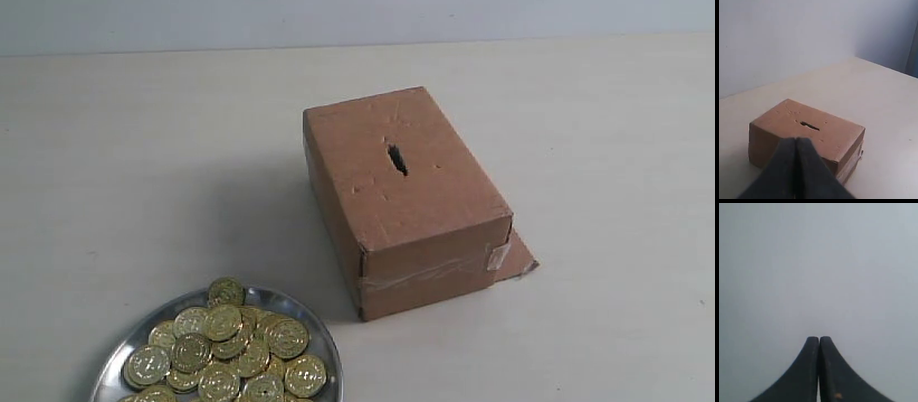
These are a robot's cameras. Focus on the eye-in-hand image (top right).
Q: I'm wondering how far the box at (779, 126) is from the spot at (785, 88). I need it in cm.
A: ~38.3 centimetres
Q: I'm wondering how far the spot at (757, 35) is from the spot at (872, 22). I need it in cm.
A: ~60.6 centimetres
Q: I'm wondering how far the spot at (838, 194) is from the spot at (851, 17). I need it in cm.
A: ~106.9 centimetres
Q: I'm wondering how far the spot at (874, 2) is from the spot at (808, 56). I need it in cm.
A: ~40.3 centimetres
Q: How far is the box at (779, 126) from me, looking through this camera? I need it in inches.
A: ~20.5 inches
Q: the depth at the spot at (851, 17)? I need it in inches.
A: ~42.4 inches
